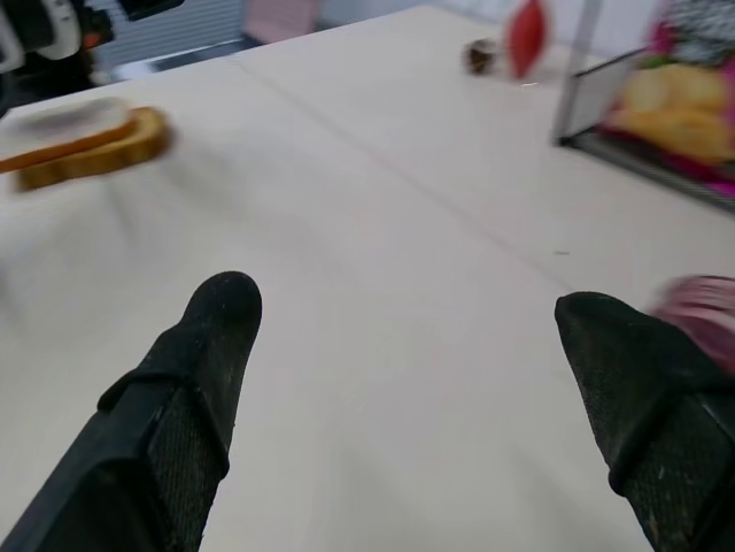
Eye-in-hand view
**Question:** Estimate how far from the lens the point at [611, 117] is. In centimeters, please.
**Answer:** 39.6 centimeters

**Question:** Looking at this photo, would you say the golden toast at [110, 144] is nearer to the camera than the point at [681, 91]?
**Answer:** No

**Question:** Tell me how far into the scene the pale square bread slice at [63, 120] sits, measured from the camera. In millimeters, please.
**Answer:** 479 millimeters

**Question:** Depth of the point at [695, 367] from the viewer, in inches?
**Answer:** 2.7 inches

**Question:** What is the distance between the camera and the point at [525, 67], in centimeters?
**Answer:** 53.3 centimeters

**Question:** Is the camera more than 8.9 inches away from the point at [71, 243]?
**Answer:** Yes

